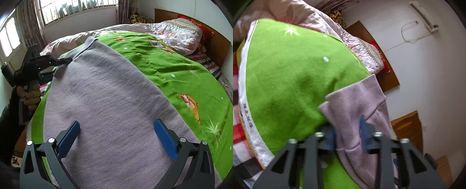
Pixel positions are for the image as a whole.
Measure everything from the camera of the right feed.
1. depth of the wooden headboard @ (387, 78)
1.45m.
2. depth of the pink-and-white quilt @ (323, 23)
0.33m.
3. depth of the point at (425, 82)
1.22m.
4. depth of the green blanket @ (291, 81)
0.08m.
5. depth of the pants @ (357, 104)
0.14m.
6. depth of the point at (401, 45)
1.23m.
